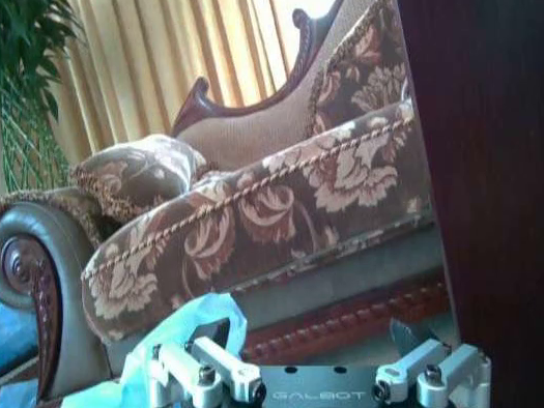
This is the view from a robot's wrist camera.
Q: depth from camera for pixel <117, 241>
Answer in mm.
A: It's 895 millimeters away.
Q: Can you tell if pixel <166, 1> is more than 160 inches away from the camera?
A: no
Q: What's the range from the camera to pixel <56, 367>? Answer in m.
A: I'd estimate 1.002 meters.
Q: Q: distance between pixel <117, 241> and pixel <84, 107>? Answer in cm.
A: About 207.5 centimeters.
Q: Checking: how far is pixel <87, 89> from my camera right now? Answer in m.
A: Around 2.590 meters.
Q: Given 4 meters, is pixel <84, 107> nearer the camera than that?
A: yes
